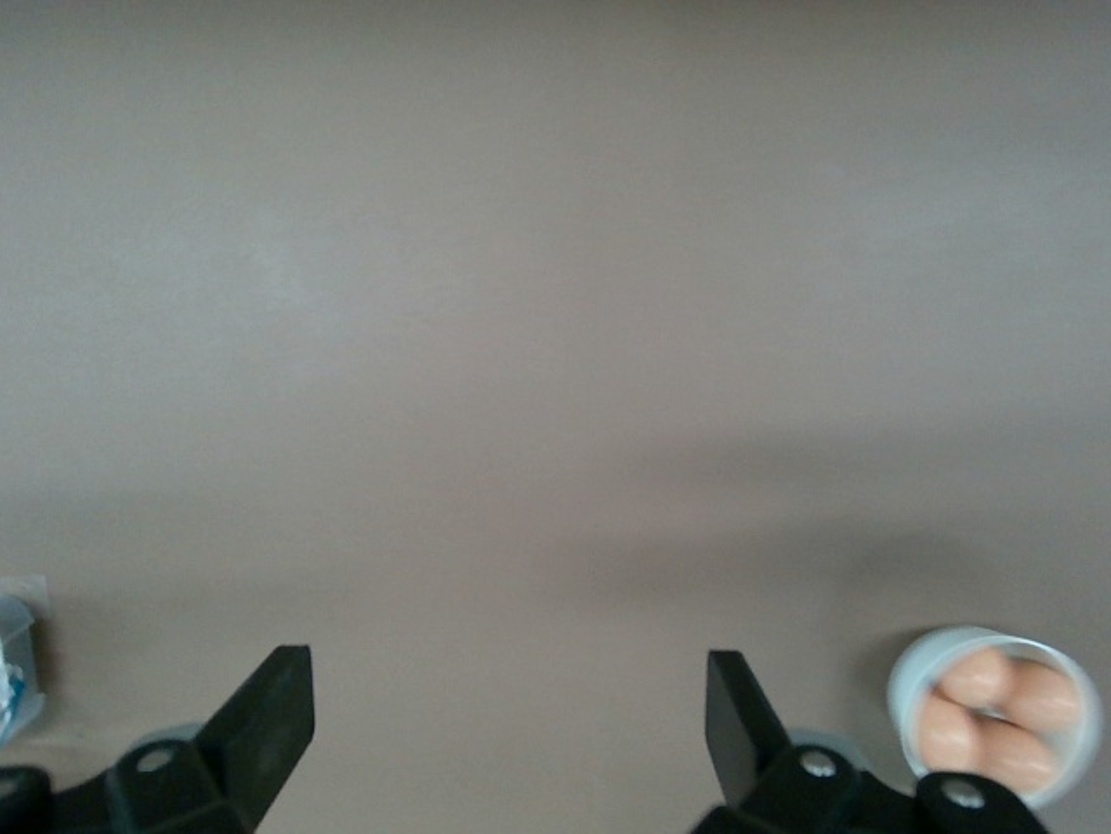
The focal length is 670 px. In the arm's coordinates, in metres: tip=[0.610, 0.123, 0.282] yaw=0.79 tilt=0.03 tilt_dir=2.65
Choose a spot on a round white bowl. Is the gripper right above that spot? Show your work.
Round white bowl: pixel (999, 706)
Going straight down, the gripper lands at: (543, 471)
Offset right in the image ≈ 0.294 m
Offset up in the image ≈ -0.153 m
Image right, in the arm's axes = (cos(yaw), sin(yaw)) = (cos(0.79), sin(0.79)) = (0.704, 0.710)
Image up, in the arm's axes = (-sin(yaw), cos(yaw)) = (-0.710, 0.704)
Move = offset right × image right + offset up × image up = 0.294 × (0.704, 0.710) + (-0.153) × (-0.710, 0.704) = (0.316, 0.101) m
Target = tip + move = (0.610, 0.123) + (0.316, 0.101) = (0.926, 0.224) m
Distance to move = √(0.316² + 0.101²) = 0.332 m
Lined up (within 0.02 m)? 0.332 ≥ 0.02, so no
